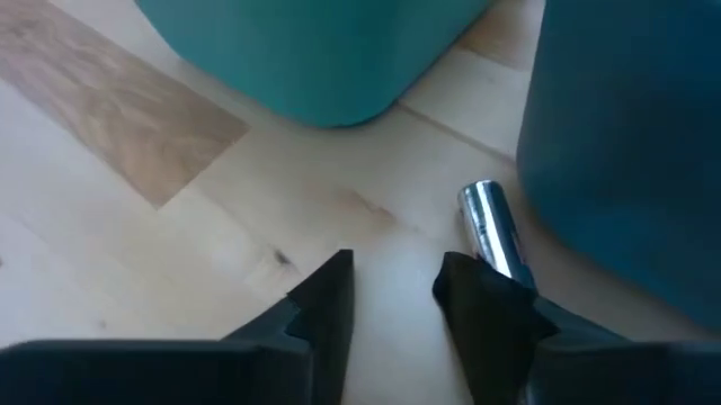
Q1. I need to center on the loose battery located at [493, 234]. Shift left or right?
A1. Right.

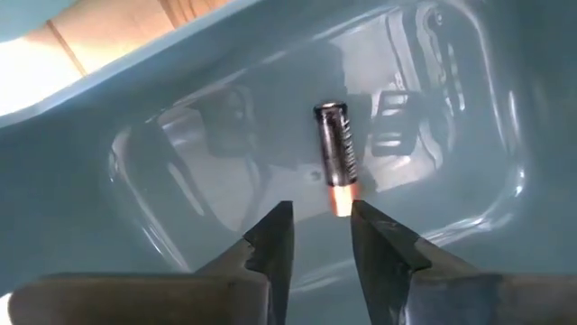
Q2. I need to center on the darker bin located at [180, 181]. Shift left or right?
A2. Left.

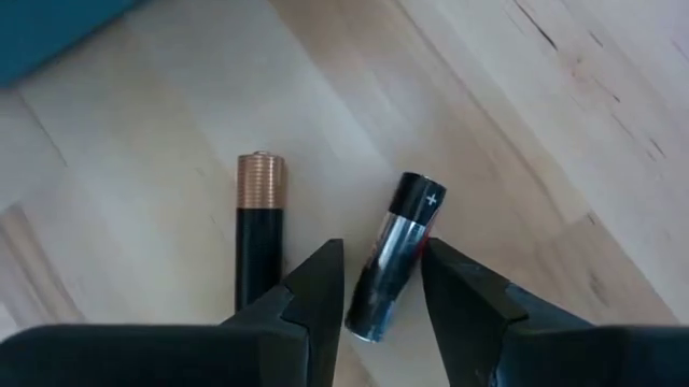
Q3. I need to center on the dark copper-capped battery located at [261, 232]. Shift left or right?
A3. Left.

